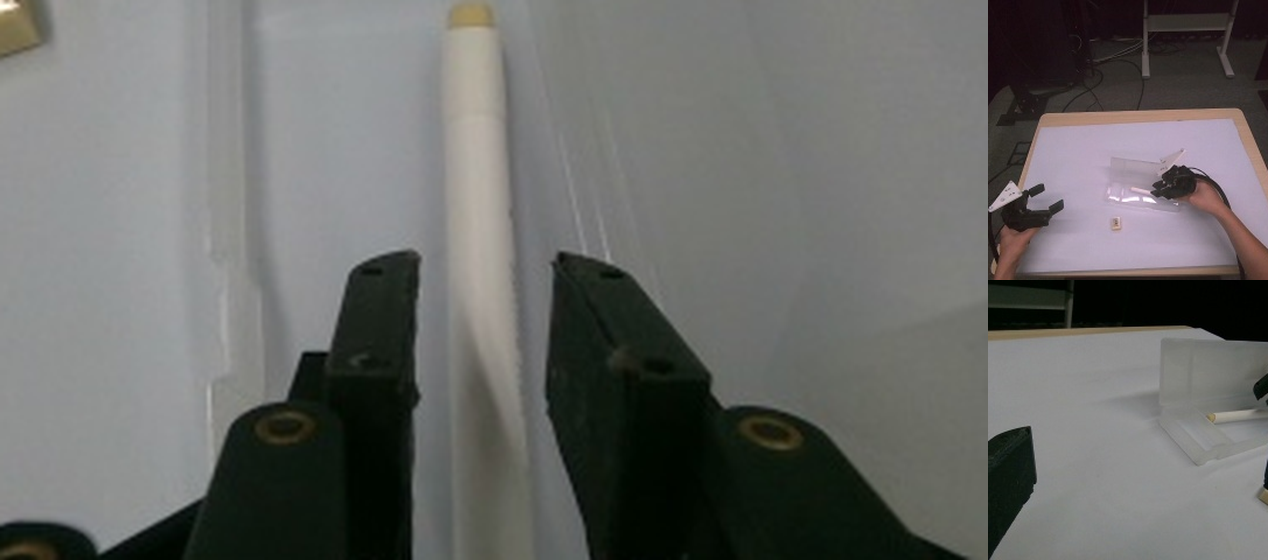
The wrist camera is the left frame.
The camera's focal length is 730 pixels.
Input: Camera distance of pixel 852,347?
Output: Maybe 14.9 cm.
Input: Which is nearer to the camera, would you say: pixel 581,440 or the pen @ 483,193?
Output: Pixel 581,440 is in front.
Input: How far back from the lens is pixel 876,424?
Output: The camera is 14.4 cm from pixel 876,424.
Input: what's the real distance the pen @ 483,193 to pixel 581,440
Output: ~6.3 cm
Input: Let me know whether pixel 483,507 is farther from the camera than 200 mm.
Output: no
